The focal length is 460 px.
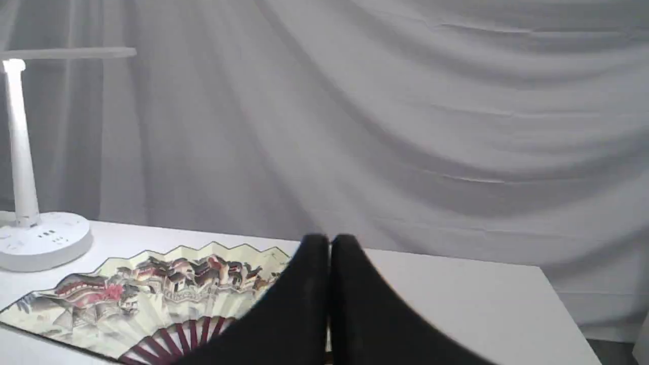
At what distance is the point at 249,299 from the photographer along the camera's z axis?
691 millimetres

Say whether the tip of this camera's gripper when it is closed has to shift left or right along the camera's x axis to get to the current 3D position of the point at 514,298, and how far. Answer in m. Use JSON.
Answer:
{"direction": "right", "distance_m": 0.296}

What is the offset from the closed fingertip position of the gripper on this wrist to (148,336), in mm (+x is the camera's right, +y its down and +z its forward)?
(-241, 211, 495)

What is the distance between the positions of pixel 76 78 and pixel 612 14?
5.407ft

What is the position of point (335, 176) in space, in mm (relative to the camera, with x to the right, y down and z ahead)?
(17, 69, 1584)

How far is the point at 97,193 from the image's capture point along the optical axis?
5.326ft

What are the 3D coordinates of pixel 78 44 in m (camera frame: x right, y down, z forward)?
(-0.782, -0.348, 1.442)

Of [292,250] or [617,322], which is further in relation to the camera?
[617,322]

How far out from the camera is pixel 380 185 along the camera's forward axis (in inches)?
62.47

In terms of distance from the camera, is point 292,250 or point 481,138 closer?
point 292,250

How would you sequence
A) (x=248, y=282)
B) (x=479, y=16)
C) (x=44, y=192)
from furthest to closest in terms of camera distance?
(x=44, y=192), (x=479, y=16), (x=248, y=282)

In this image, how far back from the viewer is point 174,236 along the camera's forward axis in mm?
852

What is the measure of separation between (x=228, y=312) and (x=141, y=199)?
1.099 m

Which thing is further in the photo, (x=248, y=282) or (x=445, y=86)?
(x=445, y=86)

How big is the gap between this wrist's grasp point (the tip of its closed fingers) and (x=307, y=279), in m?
0.032

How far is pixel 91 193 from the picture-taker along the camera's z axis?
1.620 m

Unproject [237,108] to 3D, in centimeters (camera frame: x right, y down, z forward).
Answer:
(-30.6, -15.7, 150.8)

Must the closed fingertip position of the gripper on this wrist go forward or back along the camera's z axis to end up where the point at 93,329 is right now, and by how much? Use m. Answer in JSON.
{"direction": "forward", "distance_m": 0.504}

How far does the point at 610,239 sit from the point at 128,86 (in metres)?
1.661

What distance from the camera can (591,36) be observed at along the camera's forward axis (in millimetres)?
1378

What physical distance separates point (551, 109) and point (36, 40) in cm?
162.1

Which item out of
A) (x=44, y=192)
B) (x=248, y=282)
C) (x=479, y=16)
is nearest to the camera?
(x=248, y=282)

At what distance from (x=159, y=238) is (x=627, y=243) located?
1490 millimetres

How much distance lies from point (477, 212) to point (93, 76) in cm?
134.2

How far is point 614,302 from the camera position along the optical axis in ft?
5.349

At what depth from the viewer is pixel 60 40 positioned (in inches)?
56.61

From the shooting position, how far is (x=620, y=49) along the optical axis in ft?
4.530
